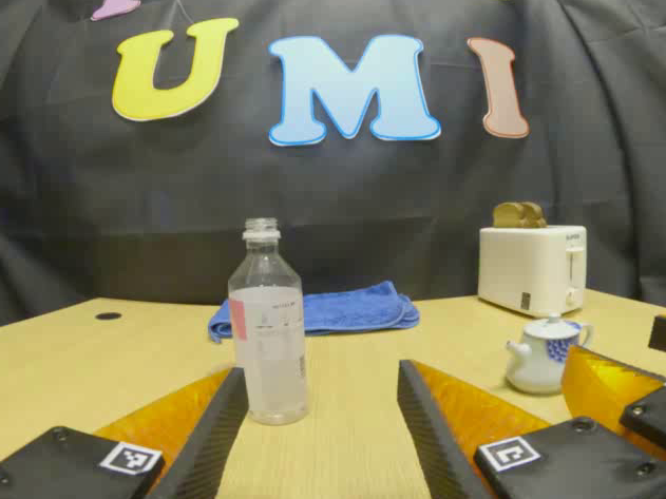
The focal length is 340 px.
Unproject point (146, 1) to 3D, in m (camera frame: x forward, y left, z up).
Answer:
(0.611, 0.545, 0.815)

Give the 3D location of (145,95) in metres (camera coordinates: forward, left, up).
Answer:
(0.633, 0.448, 0.409)

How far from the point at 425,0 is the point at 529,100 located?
0.42 meters

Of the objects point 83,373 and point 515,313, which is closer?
point 83,373

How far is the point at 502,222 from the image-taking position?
60.6cm

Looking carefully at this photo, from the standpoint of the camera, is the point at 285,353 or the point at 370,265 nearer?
the point at 285,353

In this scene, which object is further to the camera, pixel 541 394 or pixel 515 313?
pixel 515 313

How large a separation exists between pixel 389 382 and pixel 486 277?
0.40m

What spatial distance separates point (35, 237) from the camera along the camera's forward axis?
64.1 cm

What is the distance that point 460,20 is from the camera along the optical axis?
65.7cm

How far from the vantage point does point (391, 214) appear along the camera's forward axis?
2.239 feet

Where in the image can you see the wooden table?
[6, 375]

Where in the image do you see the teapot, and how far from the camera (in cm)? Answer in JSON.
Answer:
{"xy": [543, 356], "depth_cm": 26.7}

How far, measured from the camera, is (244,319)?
0.26 metres

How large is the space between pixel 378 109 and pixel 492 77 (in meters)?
0.34

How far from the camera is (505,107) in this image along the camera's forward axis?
2.248 ft

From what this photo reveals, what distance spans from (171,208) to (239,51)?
0.45m

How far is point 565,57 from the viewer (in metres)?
0.68

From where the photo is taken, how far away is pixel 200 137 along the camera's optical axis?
0.65m
